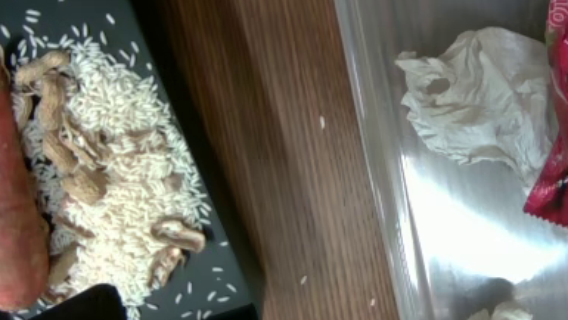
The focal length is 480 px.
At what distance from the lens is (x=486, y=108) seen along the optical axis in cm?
19.6

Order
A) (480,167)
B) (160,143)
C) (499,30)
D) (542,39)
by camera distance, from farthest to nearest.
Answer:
(160,143) → (480,167) → (542,39) → (499,30)

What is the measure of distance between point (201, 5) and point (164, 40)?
2.6 cm

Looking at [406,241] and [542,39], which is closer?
[542,39]

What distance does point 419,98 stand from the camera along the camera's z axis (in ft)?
0.672

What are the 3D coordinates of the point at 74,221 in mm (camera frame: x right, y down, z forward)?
(-110, 33, 275)

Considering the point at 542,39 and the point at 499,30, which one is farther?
the point at 542,39

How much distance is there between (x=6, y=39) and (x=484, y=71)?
0.239m

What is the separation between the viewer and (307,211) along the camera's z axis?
0.863 ft

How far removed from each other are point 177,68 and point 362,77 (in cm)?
9.6

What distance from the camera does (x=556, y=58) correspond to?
0.181m

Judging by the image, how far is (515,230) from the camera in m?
0.243

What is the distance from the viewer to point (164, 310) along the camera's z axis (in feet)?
0.943

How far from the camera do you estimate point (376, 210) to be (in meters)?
0.256

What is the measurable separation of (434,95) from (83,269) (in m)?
0.209

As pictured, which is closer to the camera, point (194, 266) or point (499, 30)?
point (499, 30)

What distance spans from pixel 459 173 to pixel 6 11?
0.812 feet

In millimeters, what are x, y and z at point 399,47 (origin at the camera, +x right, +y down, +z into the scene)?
(58, -57, 234)

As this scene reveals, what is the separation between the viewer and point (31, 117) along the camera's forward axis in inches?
10.67

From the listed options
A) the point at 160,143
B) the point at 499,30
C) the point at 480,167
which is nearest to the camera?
the point at 499,30

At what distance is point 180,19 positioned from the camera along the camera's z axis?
25.3 cm

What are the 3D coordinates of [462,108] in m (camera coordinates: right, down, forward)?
(0.078, -0.022, 0.199)

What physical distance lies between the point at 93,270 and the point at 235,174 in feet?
0.307
